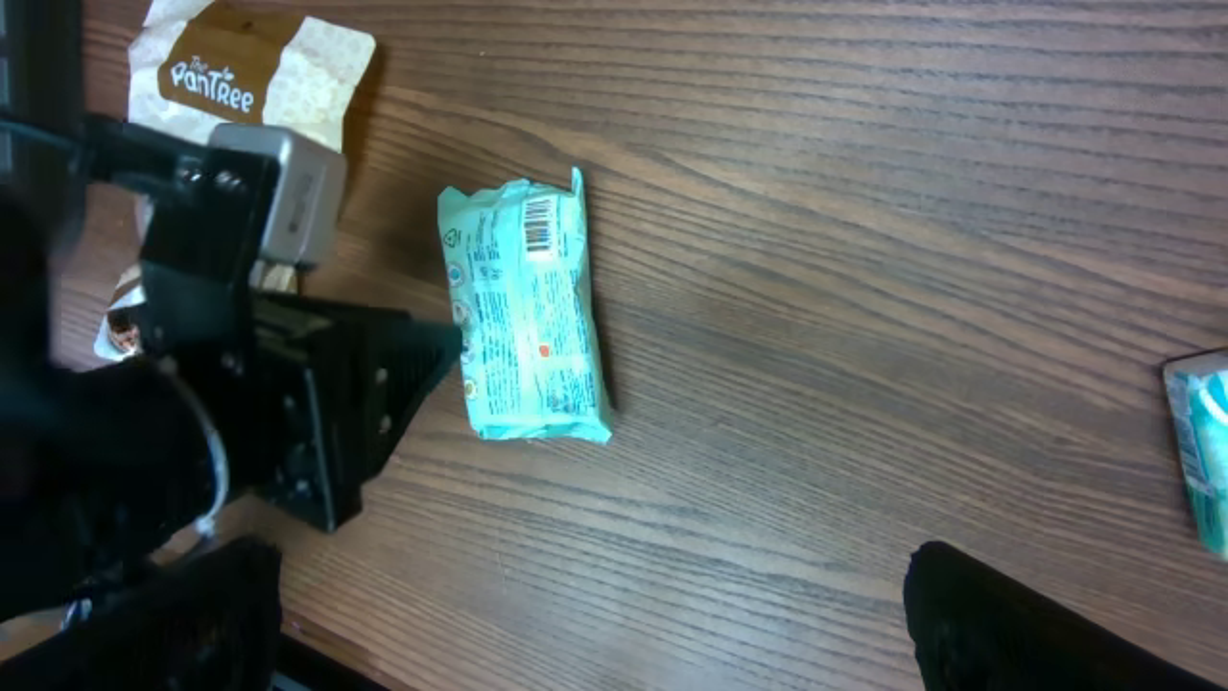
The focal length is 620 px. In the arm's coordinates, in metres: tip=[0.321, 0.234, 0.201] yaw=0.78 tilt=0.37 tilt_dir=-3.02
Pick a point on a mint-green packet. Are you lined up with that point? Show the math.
Mint-green packet: pixel (522, 308)
Going straight down, the gripper lands at: (739, 331)
Offset right in the image ≈ -0.100 m
Offset up in the image ≈ 0.009 m
Image right, in the arm's axes = (cos(yaw), sin(yaw)) = (cos(0.78), sin(0.78)) = (0.711, 0.703)
Image up, in the arm's axes = (-sin(yaw), cos(yaw)) = (-0.703, 0.711)
Move = offset right · image right + offset up · image up = -0.100 · (0.711, 0.703) + 0.009 · (-0.703, 0.711) = (-0.077, -0.064) m
Goal = tip + move = (0.321, 0.234) + (-0.077, -0.064) = (0.244, 0.170) m
Distance to move = √((-0.077)² + (-0.064)²) = 0.100 m
Lined up (within 0.02 m)? 0.100 ≥ 0.02, so no
